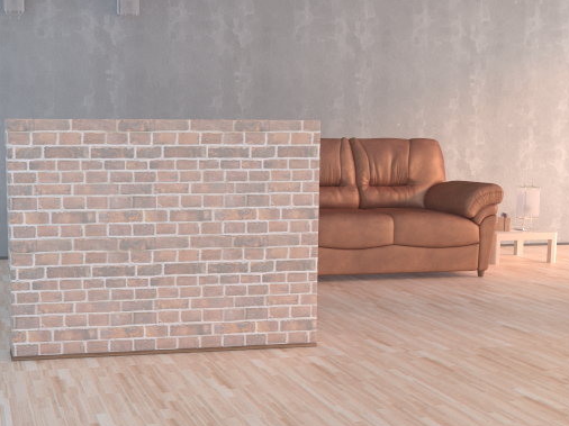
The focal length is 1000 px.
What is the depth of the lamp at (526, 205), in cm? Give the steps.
Edges: (527, 185), (525, 229)
Actual span: about 34.9 cm
Span in pixels = sqrt((527 - 525)^2 + (229 - 185)^2) = 44 px
Distance from the camera = focal length * actual span / span in pixels = 1000 * 34.9 / 44 = 793.2 cm
